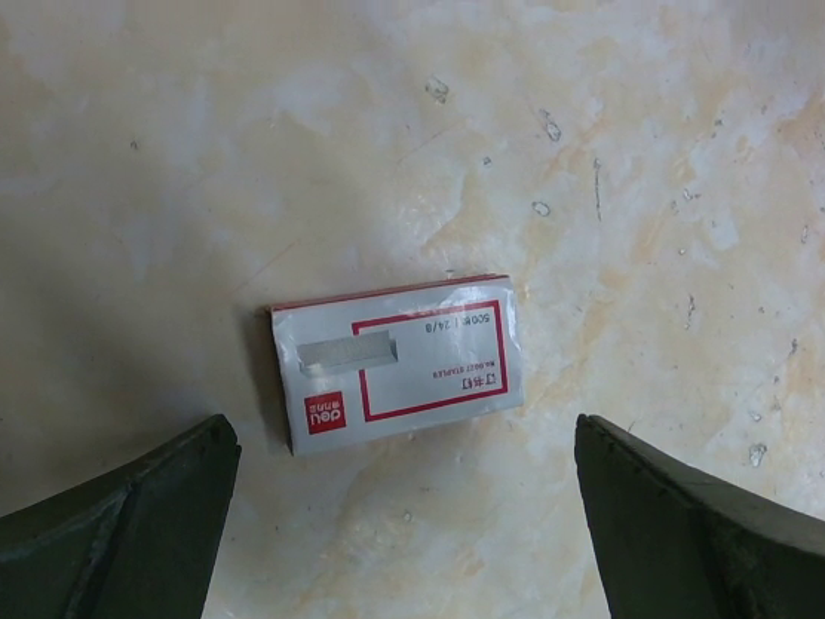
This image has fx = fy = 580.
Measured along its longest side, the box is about 0.067 m.
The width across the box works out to 0.038 m.
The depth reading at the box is 0.154 m.
